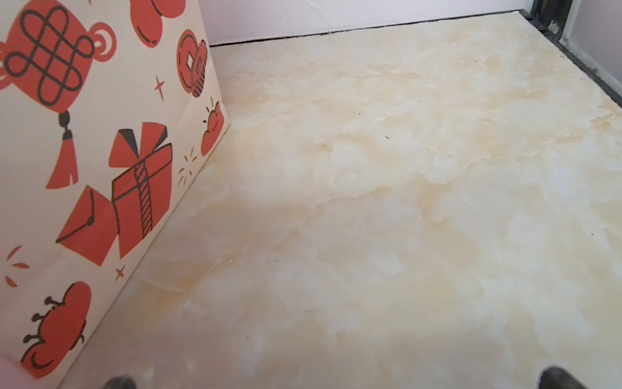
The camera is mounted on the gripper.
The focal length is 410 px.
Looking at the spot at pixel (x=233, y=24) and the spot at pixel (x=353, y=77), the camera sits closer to the spot at pixel (x=353, y=77).
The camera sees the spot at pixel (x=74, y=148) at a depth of 172 mm.
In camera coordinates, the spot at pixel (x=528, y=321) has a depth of 196 mm.
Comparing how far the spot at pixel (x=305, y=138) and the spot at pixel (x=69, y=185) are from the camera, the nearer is the spot at pixel (x=69, y=185).
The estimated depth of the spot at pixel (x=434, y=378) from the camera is 185 mm.
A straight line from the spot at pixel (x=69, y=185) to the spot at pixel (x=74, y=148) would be 14 mm long.
